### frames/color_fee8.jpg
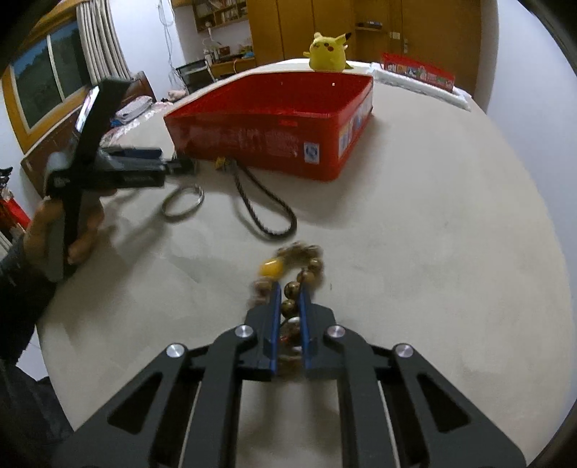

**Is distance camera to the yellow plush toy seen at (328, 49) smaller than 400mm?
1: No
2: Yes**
1

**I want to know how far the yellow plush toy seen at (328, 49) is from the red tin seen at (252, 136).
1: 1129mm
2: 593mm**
2

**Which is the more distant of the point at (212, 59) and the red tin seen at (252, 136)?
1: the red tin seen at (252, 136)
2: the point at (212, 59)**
2

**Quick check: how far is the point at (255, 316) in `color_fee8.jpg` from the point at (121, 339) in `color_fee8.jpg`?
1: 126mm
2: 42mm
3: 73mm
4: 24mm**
1

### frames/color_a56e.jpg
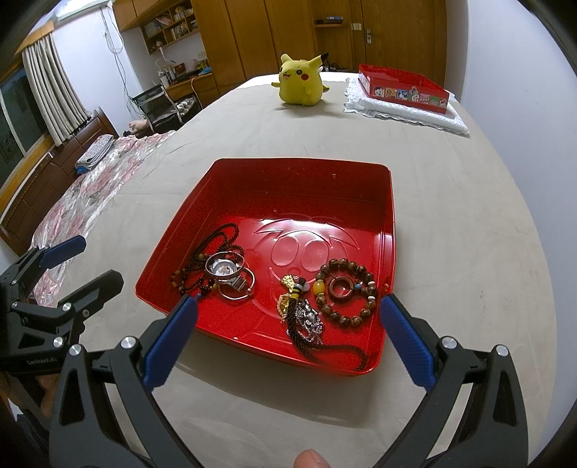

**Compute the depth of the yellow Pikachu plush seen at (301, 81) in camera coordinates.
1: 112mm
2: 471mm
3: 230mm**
2

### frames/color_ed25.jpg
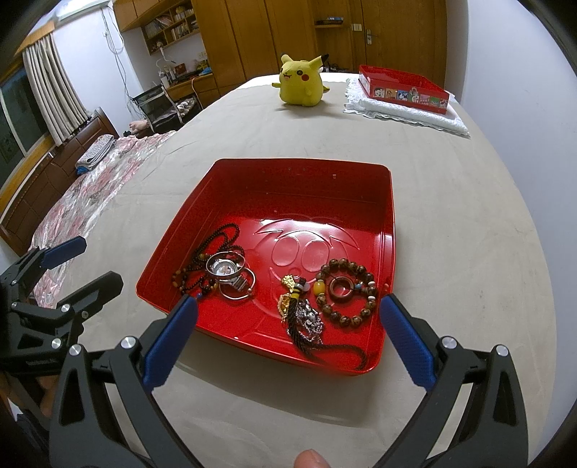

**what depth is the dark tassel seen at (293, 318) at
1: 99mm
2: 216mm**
2

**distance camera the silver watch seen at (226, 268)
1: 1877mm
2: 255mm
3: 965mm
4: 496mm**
2

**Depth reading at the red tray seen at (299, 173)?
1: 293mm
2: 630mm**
1

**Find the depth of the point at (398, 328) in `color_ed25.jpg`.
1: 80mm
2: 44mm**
1

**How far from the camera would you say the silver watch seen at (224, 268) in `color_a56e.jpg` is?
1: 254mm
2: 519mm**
1

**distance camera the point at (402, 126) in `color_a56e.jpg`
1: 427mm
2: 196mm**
1

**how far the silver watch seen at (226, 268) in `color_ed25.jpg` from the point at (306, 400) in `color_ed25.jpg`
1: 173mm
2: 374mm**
1

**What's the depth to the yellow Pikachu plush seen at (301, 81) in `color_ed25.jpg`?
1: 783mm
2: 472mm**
2

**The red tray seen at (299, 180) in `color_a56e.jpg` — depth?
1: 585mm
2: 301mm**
2

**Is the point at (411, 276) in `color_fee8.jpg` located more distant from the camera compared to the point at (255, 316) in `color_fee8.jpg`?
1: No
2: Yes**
2

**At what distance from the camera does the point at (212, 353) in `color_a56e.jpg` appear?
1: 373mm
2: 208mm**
2

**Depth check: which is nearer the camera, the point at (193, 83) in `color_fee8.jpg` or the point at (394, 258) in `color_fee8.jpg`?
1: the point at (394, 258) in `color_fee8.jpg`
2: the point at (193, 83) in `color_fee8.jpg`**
1

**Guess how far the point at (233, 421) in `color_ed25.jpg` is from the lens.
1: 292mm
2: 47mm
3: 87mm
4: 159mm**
4

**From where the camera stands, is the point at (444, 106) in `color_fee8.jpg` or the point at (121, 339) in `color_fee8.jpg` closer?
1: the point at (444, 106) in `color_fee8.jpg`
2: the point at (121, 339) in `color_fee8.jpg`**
2

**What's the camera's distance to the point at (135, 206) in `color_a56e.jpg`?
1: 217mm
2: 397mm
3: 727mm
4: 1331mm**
2

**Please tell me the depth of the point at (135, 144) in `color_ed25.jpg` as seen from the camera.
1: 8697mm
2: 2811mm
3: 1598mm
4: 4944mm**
3

